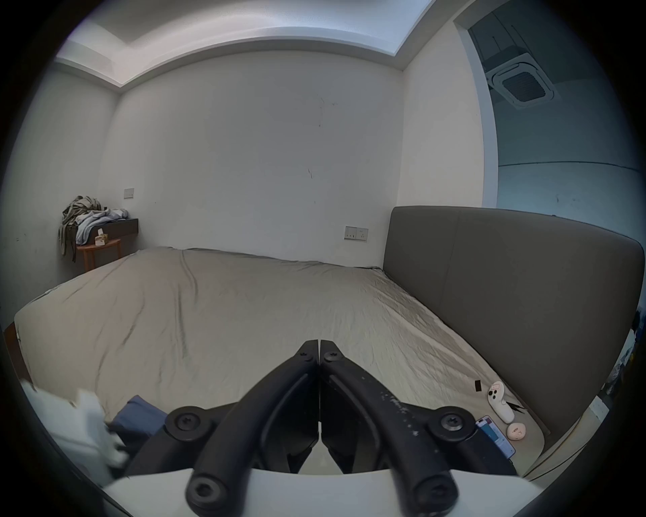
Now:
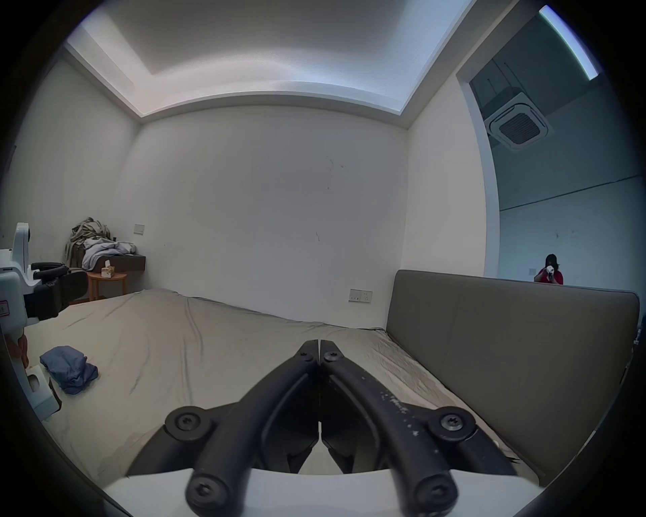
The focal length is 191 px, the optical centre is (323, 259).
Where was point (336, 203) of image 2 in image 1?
[328, 141]
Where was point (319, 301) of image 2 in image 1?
[314, 239]
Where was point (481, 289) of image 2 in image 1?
[480, 219]
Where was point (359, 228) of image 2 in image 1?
[353, 164]
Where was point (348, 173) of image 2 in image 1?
[340, 111]
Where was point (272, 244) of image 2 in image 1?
[263, 185]
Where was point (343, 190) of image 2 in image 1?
[334, 127]
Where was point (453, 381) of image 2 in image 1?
[452, 316]
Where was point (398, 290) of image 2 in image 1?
[394, 227]
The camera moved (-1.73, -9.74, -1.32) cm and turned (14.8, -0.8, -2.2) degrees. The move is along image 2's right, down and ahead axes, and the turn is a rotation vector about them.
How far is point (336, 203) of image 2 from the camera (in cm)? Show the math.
In image 1: (328, 141)
Lens distortion: too large to triangulate
Estimated depth ≈ 142.4 cm
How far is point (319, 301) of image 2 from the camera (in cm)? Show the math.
In image 1: (314, 239)
Lens distortion: small
With the camera's turn undone = (314, 239) rotated by (-14.8, 0.8, 2.2) degrees = (316, 288)
Shift in y = 288 − 301 = -13 px
Pixels from centre = 288 − 259 = 29 px
Depth = (focal length × move down − pixels from centre × move ahead) ÷ shift = (191 × (-9.74) − 29 × (-1.32)) ÷ (-13) = (-1860.34 − (-38.28)) ÷ (-13) = -1822.06 ÷ (-13) = 140.2 cm
